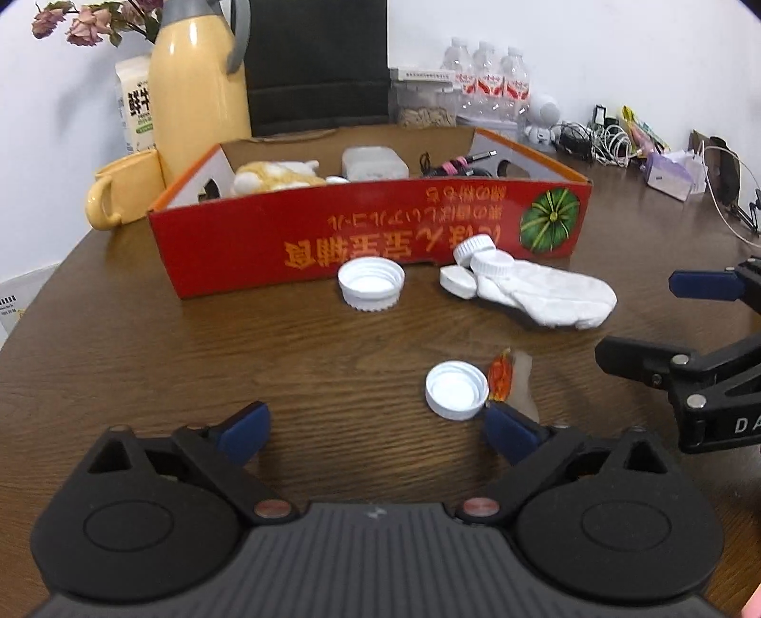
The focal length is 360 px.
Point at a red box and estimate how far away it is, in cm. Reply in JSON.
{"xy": [297, 235], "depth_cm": 21.6}
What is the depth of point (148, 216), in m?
0.18
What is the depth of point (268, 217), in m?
0.20
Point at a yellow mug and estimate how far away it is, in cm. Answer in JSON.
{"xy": [125, 189], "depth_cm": 33.8}
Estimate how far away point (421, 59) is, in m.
0.56
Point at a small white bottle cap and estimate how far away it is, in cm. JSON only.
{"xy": [371, 284], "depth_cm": 21.7}
